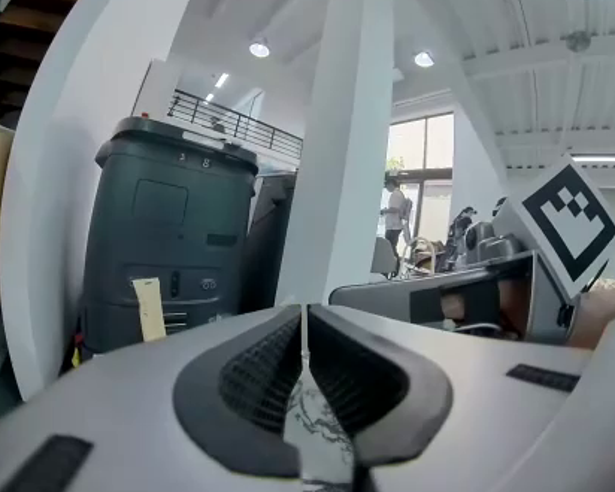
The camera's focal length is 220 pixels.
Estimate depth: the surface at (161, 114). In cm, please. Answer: 135.8 cm.
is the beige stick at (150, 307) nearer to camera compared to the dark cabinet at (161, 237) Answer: Yes.
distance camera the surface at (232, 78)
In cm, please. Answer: 450.2 cm.
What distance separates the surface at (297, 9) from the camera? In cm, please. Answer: 273.9 cm.
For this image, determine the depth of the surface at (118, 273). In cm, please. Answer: 55.3 cm.
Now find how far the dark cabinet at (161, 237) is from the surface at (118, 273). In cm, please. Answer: 16.9 cm.
